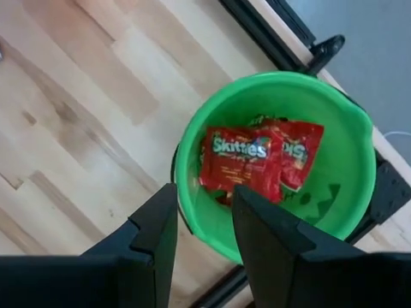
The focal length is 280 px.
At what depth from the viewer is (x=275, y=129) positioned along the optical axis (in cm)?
29.0

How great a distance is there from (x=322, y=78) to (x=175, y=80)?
18.7cm

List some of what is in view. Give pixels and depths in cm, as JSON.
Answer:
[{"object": "green plastic bucket", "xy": [358, 170], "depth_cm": 25.6}]

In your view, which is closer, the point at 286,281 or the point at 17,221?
the point at 286,281

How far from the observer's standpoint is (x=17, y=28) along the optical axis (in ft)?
1.092

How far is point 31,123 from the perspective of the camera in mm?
347

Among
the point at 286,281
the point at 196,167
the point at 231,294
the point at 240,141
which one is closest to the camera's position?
the point at 286,281

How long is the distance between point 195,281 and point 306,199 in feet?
0.642

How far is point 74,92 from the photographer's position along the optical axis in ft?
1.140

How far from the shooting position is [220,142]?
28.4 centimetres

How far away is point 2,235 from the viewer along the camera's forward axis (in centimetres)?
36.0

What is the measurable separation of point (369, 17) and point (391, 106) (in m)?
0.387

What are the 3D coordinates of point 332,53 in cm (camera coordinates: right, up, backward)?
(14.6, 11.6, -33.0)

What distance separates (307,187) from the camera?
0.315m

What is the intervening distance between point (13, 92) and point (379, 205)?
1.617 ft

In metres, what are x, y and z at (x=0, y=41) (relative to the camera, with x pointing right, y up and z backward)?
(-0.261, 0.143, -0.332)

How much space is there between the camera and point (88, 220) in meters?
0.368
